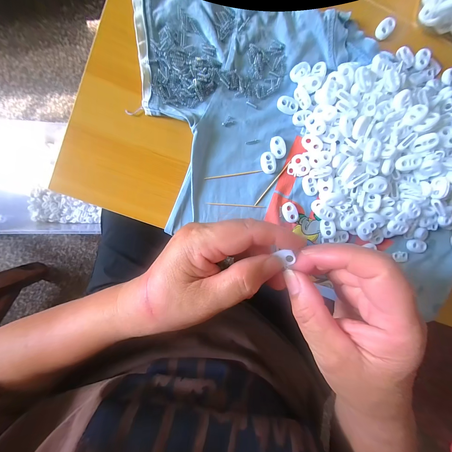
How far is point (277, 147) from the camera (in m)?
0.219
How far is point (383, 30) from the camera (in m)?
0.221
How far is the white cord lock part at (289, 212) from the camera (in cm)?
22.7
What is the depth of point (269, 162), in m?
0.219
